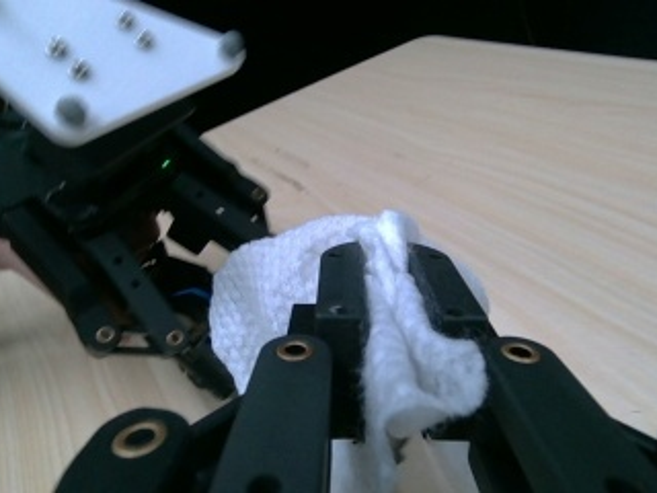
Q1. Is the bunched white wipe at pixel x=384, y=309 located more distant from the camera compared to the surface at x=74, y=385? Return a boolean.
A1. false

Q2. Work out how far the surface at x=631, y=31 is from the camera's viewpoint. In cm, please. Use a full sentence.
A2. The surface at x=631, y=31 appears at a camera distance of 143.1cm.

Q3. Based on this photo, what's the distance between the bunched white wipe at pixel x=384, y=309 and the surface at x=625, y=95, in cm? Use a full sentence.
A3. The real-world distance between the bunched white wipe at pixel x=384, y=309 and the surface at x=625, y=95 is approximately 39.7cm.

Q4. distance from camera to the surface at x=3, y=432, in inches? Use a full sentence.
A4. The camera is separated from the surface at x=3, y=432 by 9.1in.

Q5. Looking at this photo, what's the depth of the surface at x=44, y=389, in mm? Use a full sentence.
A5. Measured from the camera, the surface at x=44, y=389 is 250mm away.

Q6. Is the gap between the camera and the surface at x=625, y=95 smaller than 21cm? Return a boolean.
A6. false

